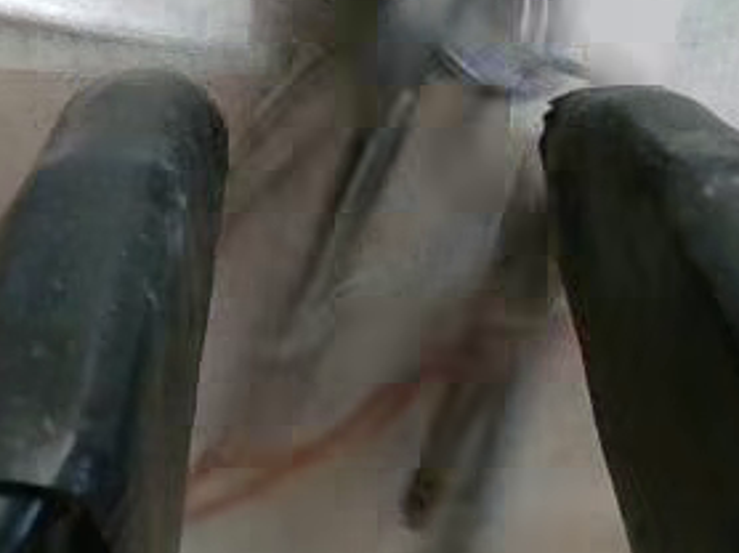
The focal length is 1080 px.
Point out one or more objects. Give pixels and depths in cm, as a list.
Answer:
- keys [453,67]: 11.0 cm

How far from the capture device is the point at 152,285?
6.7 centimetres

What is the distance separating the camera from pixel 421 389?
124 mm

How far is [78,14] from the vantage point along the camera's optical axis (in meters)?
0.104

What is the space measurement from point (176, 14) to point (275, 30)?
0.010 m

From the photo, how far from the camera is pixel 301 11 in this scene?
0.107 metres

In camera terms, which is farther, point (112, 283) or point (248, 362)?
point (248, 362)

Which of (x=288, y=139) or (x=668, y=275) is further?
(x=288, y=139)

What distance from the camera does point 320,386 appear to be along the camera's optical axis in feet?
0.396

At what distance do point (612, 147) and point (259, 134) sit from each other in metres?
0.036

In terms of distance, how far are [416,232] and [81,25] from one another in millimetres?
41

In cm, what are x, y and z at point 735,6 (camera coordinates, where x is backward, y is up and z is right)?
(-12.1, 3.1, 4.2)

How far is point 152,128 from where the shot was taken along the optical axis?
0.099 meters

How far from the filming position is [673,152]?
0.085 metres

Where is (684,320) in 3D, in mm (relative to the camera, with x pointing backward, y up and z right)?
(-71, -3, 20)

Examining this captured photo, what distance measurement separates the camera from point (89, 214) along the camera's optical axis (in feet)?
0.261
